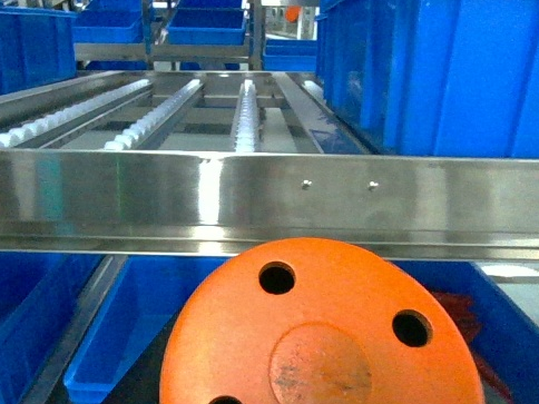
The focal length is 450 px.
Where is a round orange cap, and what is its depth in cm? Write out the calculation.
Location: (321, 366)
Edge pixels: (165, 355), (470, 355)
Span in pixels = 470 - 165 = 305 px
Real span: about 4.6 cm
Distance from the camera = focal length * real span / span in pixels = 450 * 4.6 / 305 = 6.8 cm
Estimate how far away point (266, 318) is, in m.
0.067
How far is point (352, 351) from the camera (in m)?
0.066
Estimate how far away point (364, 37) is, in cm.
51.6
